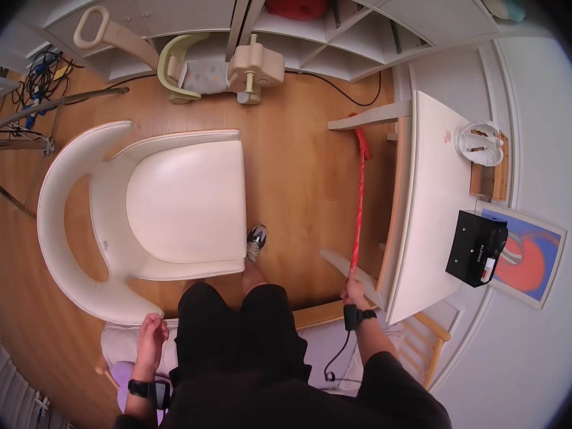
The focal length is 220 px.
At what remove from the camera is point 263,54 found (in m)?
0.683

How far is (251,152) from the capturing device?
117.7 cm

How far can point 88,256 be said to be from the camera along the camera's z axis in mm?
872

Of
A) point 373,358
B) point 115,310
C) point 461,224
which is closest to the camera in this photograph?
point 373,358

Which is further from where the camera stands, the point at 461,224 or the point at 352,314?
the point at 461,224

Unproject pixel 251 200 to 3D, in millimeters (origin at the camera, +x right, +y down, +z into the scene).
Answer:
(-198, -82, 1251)

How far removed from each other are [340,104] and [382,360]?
139.5cm

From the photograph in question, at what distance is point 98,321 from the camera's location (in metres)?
1.027

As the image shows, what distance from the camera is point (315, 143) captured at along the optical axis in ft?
4.174

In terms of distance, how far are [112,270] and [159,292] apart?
671mm

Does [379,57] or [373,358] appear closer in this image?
[373,358]

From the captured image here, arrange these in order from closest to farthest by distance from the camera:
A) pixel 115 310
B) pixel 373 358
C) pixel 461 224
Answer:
pixel 373 358 → pixel 115 310 → pixel 461 224

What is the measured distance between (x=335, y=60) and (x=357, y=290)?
1.280 m

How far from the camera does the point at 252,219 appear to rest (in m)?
1.295

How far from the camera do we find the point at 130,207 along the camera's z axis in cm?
65.2

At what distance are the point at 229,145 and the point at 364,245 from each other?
4.100 feet

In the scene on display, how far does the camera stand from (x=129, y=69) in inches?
30.37

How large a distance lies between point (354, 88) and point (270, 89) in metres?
0.610

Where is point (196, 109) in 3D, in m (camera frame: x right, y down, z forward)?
(-0.478, -0.578, 1.029)

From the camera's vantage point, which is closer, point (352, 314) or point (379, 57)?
point (352, 314)

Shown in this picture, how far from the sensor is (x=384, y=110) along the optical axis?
31.65 inches

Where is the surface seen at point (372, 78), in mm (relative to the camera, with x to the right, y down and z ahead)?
(626, -982, 1277)

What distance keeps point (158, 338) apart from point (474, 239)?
59.03 inches
